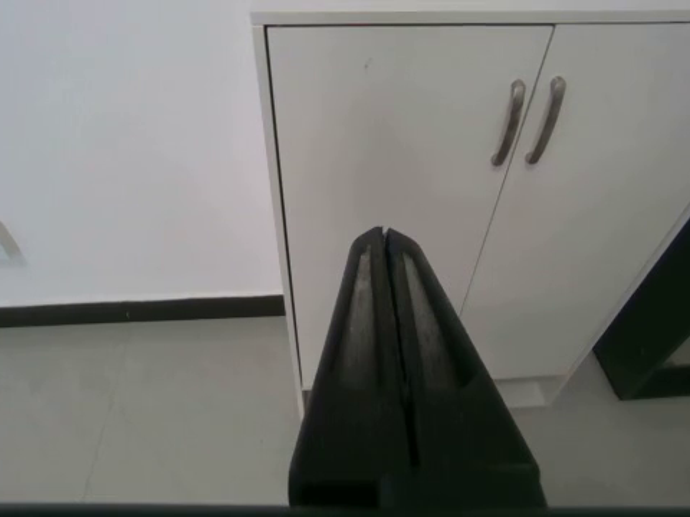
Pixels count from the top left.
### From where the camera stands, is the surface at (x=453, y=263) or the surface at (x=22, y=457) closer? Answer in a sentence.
Of the surface at (x=453, y=263) and the surface at (x=22, y=457), the shallower in depth is the surface at (x=453, y=263).

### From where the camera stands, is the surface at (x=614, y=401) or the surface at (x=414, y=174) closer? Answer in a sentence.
Of the surface at (x=614, y=401) and the surface at (x=414, y=174), the shallower in depth is the surface at (x=414, y=174).

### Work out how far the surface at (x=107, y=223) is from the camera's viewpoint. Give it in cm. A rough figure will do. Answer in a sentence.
The picture puts the surface at (x=107, y=223) at a depth of 84 cm.

